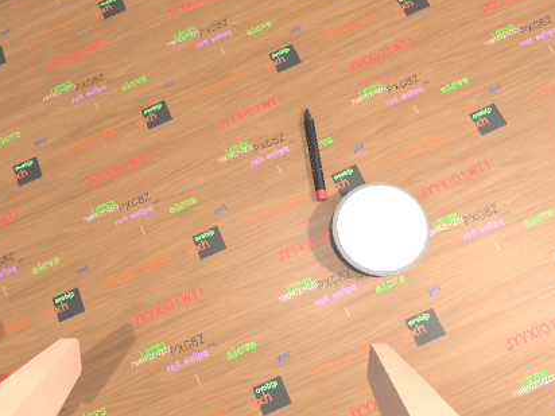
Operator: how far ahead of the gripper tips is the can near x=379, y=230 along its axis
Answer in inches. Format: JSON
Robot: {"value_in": 8.3}
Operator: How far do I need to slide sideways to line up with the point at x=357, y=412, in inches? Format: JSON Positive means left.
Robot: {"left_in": -4.1}
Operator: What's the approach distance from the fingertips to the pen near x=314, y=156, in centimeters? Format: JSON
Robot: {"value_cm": 27.2}
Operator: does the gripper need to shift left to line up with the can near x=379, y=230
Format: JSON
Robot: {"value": false}
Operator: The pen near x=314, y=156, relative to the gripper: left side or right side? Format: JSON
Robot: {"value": "right"}
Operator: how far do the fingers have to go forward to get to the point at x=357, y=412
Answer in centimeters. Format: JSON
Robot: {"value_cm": 17.0}
